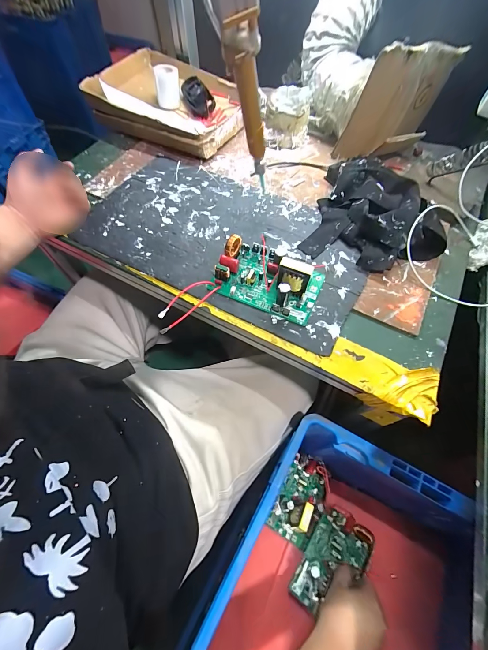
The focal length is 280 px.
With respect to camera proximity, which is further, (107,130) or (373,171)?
(107,130)

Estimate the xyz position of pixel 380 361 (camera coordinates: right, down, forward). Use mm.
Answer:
(176, 47, 362)

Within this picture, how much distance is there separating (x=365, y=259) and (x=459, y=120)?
36.5 cm

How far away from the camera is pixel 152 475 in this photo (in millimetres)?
356

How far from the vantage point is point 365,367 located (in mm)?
359

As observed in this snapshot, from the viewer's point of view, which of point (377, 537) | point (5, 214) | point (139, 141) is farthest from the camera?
point (139, 141)

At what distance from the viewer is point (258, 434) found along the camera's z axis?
438mm

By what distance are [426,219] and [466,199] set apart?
0.124 meters

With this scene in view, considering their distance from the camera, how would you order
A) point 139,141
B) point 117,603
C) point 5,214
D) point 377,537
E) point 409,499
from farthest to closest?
point 139,141
point 377,537
point 409,499
point 5,214
point 117,603

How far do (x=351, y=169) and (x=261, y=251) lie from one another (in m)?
0.209

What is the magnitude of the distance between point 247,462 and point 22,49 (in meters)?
0.897

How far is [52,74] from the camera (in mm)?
581

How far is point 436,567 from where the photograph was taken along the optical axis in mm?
521

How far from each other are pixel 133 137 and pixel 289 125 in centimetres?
33.3

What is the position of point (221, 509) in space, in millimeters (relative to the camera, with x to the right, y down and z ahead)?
(-33, 273, 415)

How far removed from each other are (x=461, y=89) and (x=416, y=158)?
0.113 m

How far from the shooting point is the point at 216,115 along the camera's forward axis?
0.572 m

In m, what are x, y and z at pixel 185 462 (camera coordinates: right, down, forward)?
(-0.082, 0.192, 0.394)

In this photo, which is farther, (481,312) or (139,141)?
(139,141)

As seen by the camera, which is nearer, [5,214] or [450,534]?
[5,214]

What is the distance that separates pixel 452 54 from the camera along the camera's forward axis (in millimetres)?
445

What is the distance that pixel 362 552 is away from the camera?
1.645 feet

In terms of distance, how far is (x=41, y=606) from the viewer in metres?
0.150
